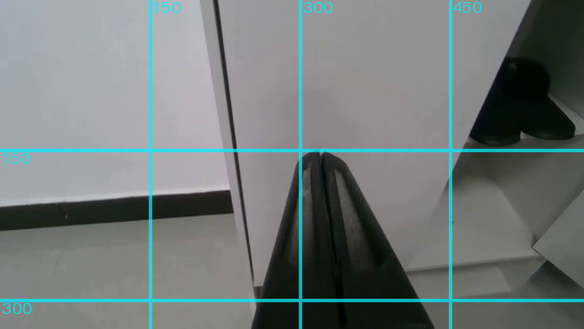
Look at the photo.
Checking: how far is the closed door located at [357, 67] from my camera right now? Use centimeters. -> 26.8cm
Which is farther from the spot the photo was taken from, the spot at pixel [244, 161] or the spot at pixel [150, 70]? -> the spot at pixel [150, 70]
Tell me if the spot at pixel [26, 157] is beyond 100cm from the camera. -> nope
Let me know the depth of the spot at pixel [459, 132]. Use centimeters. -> 33.2cm
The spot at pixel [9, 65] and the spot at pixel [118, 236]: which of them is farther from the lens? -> the spot at pixel [118, 236]
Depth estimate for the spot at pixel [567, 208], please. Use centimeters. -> 47.4cm
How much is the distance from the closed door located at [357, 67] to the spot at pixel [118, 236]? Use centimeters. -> 63.2cm
